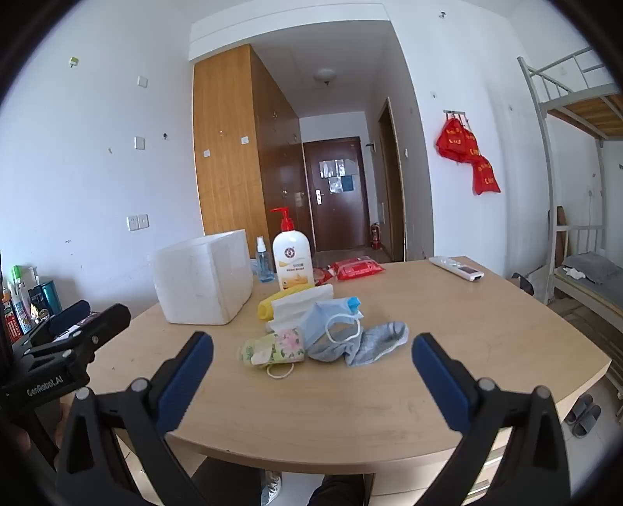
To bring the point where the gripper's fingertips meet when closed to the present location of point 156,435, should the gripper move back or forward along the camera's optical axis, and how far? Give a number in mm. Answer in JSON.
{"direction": "back", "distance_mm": 88}

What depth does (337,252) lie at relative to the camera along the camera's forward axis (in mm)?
4133

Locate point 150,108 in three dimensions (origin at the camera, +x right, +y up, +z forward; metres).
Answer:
(-1.124, 1.095, 1.105)

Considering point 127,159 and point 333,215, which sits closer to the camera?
point 127,159

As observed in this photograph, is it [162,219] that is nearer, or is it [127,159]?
[127,159]

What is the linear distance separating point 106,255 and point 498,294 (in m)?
1.544

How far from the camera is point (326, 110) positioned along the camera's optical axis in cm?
347.7

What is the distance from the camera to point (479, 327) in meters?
0.295

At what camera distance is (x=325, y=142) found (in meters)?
3.842

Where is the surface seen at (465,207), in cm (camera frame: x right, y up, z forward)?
(114.9, 43.4, 148.6)

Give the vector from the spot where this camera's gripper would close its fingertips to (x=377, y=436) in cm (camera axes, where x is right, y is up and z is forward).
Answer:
(5.9, -11.9, 4.1)

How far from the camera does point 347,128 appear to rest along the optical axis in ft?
12.222

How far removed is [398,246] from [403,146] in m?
1.486

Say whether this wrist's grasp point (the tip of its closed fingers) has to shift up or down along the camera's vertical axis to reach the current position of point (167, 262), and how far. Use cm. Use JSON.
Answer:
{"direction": "up", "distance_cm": 4.2}

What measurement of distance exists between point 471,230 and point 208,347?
194.0 cm

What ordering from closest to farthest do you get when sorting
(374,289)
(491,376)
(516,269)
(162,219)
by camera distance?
(491,376) → (374,289) → (162,219) → (516,269)

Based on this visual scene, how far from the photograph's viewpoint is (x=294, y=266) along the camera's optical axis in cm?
50.8

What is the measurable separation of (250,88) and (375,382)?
83.04 inches

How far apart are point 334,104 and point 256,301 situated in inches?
150.52

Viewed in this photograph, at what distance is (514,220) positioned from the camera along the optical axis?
4.703 feet

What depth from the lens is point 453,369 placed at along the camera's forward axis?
7.2 centimetres

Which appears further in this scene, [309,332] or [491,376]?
[309,332]

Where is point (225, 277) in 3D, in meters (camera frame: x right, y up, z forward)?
(-0.165, -0.023, 0.436)

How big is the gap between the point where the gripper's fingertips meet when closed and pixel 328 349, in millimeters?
174

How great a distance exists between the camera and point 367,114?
336.4 centimetres

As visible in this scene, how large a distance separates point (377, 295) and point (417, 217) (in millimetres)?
1710

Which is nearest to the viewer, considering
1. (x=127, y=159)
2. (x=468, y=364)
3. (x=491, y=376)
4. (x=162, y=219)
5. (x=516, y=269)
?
(x=491, y=376)
